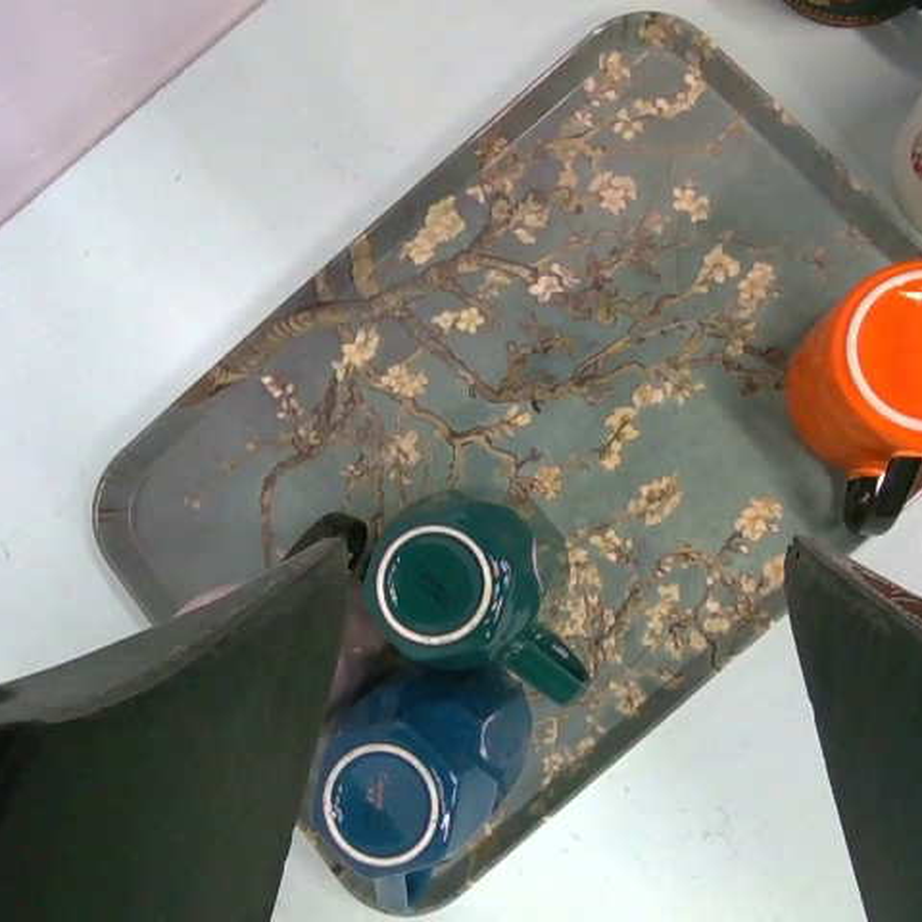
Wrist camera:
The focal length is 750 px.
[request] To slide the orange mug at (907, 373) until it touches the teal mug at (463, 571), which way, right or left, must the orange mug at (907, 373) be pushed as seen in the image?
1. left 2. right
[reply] 1
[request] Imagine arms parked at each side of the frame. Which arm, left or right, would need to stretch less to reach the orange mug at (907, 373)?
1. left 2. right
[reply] 2
